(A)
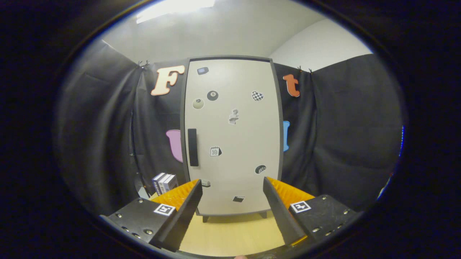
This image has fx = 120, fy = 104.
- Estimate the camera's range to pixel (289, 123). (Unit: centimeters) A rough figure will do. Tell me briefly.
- Around 84 cm.
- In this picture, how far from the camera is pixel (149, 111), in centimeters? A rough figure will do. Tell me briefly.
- About 75 cm from the camera.
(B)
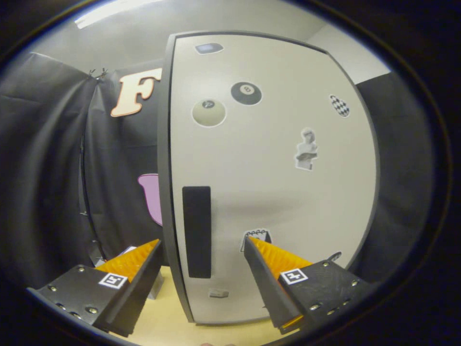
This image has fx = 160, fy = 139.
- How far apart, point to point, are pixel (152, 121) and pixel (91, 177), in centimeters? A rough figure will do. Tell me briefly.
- They're about 52 cm apart.
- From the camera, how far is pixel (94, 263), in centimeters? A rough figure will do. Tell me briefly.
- The camera is 55 cm from pixel (94, 263).
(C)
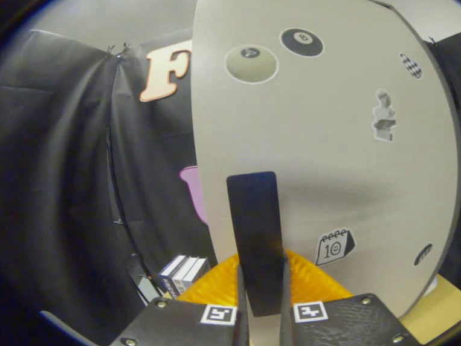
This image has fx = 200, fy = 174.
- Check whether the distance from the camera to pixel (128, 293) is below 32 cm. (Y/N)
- N.
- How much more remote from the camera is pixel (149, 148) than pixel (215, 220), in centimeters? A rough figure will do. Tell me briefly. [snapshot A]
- Estimated 29 cm.
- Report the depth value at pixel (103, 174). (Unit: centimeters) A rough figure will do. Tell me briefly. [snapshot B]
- 67 cm, roughly.
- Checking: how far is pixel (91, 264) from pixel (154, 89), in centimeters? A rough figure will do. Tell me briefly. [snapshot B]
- About 132 cm apart.
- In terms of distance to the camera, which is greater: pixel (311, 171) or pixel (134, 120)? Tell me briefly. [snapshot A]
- That would be pixel (311, 171).
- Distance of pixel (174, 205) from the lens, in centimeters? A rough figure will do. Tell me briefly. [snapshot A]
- Pixel (174, 205) sits about 7 cm away.
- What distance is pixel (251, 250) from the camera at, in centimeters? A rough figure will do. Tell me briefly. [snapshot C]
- I'd say 12 cm.
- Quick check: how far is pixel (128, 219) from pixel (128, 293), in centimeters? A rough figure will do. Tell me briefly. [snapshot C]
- Roughly 50 cm in a straight line.
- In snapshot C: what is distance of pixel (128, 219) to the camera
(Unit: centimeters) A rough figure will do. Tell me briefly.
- It's 87 cm away.
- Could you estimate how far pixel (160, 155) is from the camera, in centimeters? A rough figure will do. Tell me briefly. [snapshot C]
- That's 85 cm.
